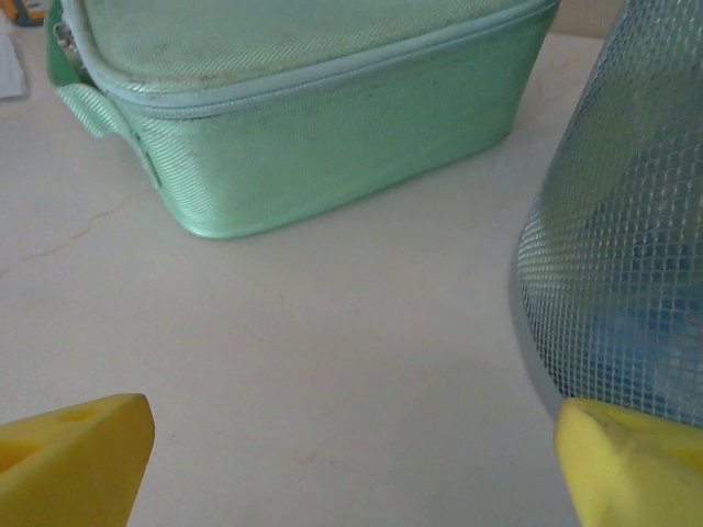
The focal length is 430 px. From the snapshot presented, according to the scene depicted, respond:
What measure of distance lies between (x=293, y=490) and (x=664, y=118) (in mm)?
162

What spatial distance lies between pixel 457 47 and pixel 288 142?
0.082 metres

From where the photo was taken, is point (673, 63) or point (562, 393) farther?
point (562, 393)

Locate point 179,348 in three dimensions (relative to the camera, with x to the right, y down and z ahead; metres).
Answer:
(-0.074, 0.037, 0.188)

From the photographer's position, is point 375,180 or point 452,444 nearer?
point 452,444

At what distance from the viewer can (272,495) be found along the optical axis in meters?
0.157

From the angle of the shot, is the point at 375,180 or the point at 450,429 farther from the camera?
the point at 375,180

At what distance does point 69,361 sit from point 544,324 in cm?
20.1

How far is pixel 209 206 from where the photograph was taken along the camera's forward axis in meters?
0.199

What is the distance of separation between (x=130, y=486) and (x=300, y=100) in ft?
0.447

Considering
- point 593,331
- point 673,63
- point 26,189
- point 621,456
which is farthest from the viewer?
point 26,189

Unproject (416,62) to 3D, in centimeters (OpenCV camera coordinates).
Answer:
(2.8, -8.3, 17.7)

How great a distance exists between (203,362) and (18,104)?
23.9cm

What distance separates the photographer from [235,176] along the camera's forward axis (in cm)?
18.5

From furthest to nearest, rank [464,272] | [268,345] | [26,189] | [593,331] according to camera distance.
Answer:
[26,189], [464,272], [268,345], [593,331]

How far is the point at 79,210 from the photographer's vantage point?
23.3cm

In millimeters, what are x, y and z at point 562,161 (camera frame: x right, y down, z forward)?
(80, -38, 161)

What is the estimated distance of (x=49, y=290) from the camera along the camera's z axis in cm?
20.5

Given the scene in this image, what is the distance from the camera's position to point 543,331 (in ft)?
0.580

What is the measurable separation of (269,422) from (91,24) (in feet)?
0.573

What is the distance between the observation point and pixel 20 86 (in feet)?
0.954

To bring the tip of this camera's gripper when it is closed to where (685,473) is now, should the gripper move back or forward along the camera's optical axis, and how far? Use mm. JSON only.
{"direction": "back", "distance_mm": 32}

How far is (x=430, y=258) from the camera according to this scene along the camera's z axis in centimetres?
21.7

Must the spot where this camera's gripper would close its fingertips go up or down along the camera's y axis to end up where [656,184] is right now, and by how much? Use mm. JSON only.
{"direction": "up", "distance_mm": 54}

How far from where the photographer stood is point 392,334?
193 millimetres

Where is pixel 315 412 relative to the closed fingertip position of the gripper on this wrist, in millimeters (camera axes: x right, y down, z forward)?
(-15, 26, 80)

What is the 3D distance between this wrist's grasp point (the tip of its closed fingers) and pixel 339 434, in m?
0.082
